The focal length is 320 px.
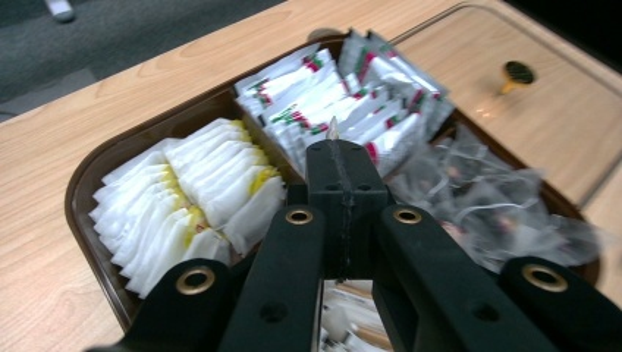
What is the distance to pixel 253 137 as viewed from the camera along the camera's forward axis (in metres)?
0.248

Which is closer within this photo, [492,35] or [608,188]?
[608,188]

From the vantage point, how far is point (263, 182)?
225 millimetres

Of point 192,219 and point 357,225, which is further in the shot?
point 192,219

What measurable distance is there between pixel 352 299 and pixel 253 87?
16.6 centimetres

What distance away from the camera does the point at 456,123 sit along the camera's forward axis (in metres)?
0.238

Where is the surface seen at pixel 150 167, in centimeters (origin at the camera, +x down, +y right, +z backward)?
(-0.6, -11.0, -21.6)

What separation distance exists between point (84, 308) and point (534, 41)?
20.75 inches

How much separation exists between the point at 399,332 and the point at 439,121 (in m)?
0.196

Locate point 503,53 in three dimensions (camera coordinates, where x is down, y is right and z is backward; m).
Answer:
(-0.145, 0.227, -0.372)

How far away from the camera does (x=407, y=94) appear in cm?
23.6

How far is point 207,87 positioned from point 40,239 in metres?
0.182

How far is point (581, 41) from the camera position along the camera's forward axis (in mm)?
395

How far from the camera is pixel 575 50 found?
38.7 cm

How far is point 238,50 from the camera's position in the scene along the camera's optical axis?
1.102ft

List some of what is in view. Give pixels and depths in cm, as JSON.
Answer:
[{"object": "brown tray", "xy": [90, 182], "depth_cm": 19.8}]

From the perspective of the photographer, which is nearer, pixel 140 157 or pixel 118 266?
pixel 118 266

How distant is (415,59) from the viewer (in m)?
0.354
